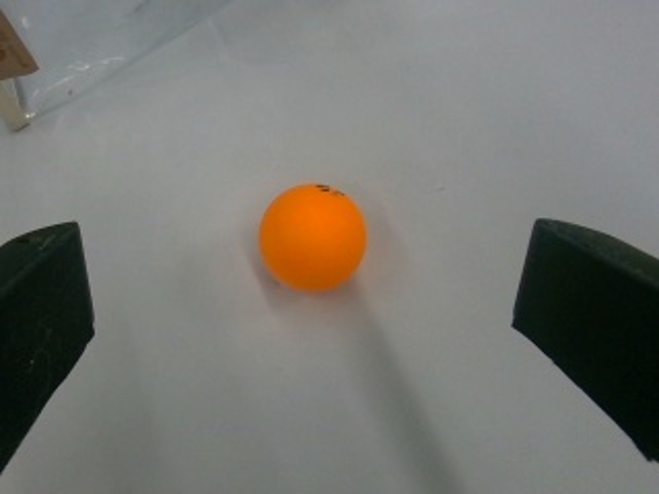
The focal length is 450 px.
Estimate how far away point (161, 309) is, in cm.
18.5
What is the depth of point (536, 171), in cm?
19.1
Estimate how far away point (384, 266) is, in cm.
18.3
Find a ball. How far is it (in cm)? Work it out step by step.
Location: (314, 237)
Endpoints: (258, 237), (367, 237)
Span in pixels = 367 - 258 = 109 px
Actual span ≈ 3.9 cm
Distance from the camera = focal length * actual span / span in pixels = 450 * 3.9 / 109 = 16.1 cm
